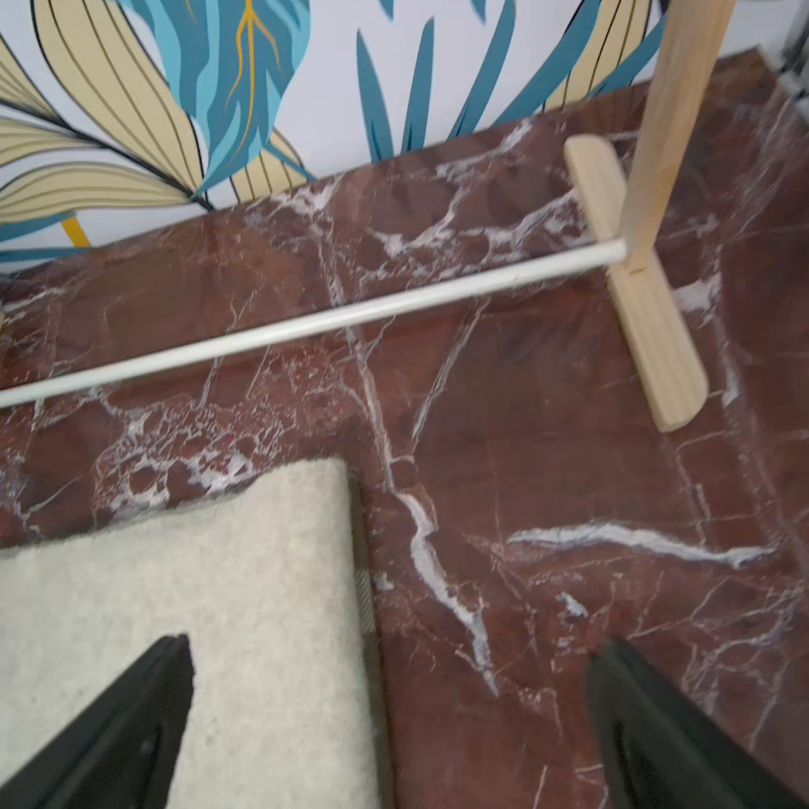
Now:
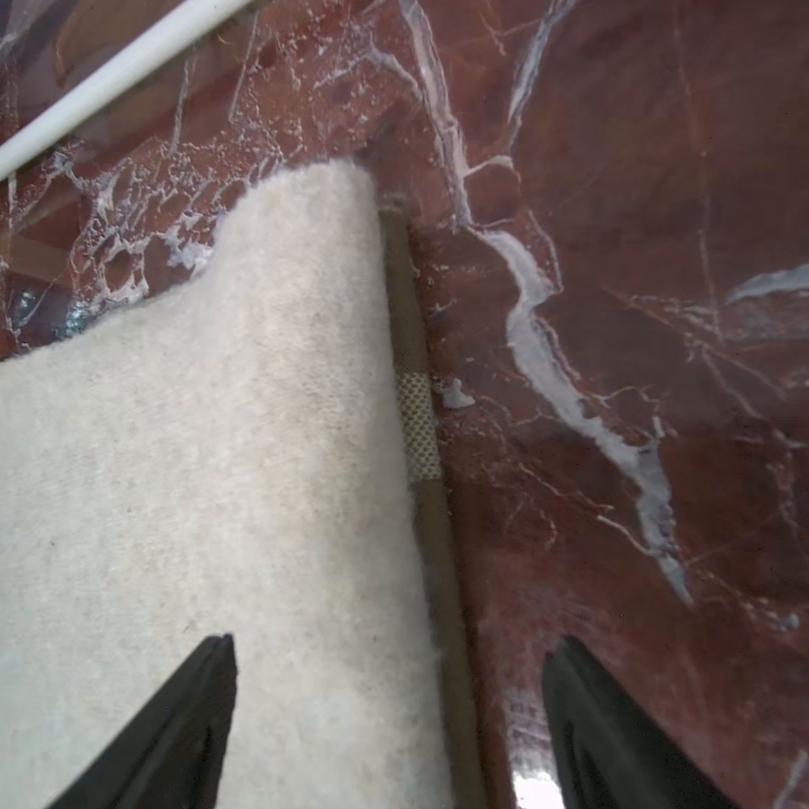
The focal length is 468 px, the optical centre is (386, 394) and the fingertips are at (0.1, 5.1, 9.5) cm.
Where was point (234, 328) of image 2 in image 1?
[268, 542]
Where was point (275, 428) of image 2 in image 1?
[292, 601]
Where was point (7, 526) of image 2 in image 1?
[28, 683]
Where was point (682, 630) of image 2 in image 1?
[495, 710]
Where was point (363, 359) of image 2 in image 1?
[341, 563]
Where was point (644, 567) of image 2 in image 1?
[476, 678]
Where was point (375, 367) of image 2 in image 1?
[346, 568]
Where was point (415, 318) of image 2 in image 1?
[362, 537]
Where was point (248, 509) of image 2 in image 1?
[268, 651]
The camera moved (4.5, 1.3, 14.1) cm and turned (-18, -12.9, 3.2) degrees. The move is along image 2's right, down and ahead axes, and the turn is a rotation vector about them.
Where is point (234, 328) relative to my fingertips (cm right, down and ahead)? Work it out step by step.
Match in image 1: (268, 542)
Lens distortion: small
With the camera's turn undone = (268, 542) rotated by (18, 12.9, -3.2) degrees = (383, 391)
Disparity in x = 383 − 234 = 149 px
Pixels from centre = 383 − 386 = -3 px
Depth = (focal length × move right − pixels from centre × move ahead) / disparity = (468 × 4.5 − (-3) × 14.1) / 149 = (2106 − (-42.3)) / 149 = 2148.3 / 149 = 14.4 cm
Right of the camera = (x − centre x) × depth / focal length = (234 − 386) × 14.4 / 468 = -4.7 cm
Down from the camera = (y − centre y) × depth / focal length = (328 − 394) × 14.4 / 468 = -2.0 cm
From the fingertips = (right, down, depth) − fingertips = (-4.7, -2.0, 14.4) − (0.1, 5.1, 9.5) = (-4.8, -7.1, 4.9) cm
If I closed now, would that point be between the fingertips? no
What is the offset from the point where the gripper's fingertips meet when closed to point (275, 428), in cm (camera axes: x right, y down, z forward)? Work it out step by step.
Match in image 1: (292, 601)
Lens distortion: small
With the camera's turn undone = (292, 601) rotated by (18, 12.9, -3.2) degrees = (409, 441)
Disparity in x = 409 − 275 = 134 px
Pixels from centre = 409 − 386 = 23 px
Depth = (focal length × move right − pixels from centre × move ahead) / disparity = (468 × 4.5 − 23 × 14.1) / 134 = (2106 − 324.3) / 134 = 1781.7 / 134 = 13.3 cm
Right of the camera = (x − centre x) × depth / focal length = (275 − 386) × 13.3 / 468 = -3.2 cm
Down from the camera = (y − centre y) × depth / focal length = (428 − 394) × 13.3 / 468 = 1.0 cm
From the fingertips = (right, down, depth) − fingertips = (-3.2, 1.0, 13.3) − (0.1, 5.1, 9.5) = (-3.3, -4.1, 3.8) cm
If I closed now, would that point be between the fingertips? no
